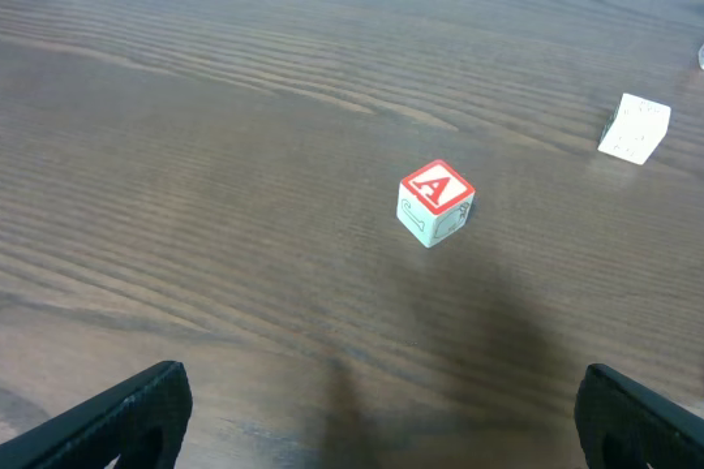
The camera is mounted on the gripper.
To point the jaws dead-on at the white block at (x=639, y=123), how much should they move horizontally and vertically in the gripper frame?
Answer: Right: 16.2 cm and up: 2.0 cm.
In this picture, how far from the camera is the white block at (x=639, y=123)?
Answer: ~26.2 cm.
